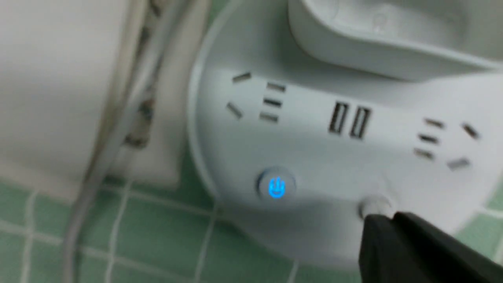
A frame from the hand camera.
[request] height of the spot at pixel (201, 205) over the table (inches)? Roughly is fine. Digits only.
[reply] 0
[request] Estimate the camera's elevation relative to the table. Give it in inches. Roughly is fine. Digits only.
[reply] 7
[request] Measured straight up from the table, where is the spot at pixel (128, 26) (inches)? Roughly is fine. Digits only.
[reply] 1
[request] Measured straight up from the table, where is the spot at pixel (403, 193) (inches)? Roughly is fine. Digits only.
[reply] 1
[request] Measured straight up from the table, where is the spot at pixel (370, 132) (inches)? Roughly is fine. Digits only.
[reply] 1
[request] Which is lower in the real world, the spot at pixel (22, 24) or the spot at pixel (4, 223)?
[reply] spot at pixel (4, 223)
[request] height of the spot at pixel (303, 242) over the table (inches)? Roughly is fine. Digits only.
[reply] 1
